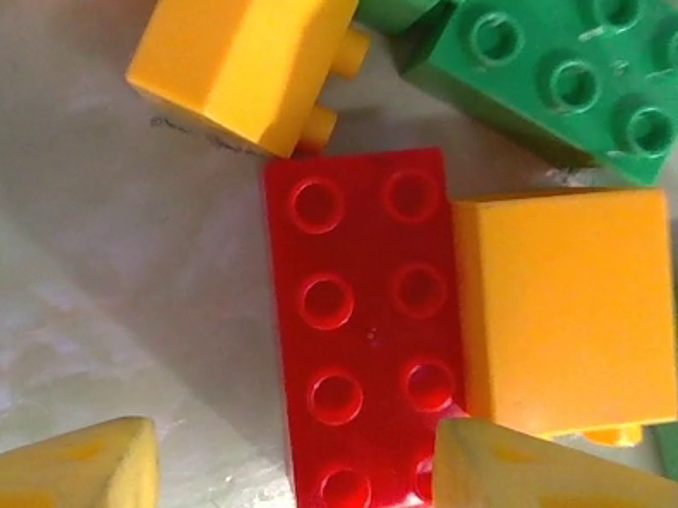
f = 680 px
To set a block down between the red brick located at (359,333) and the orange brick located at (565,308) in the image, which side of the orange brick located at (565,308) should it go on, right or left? Left.
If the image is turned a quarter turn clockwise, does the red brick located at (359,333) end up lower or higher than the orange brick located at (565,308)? Higher.
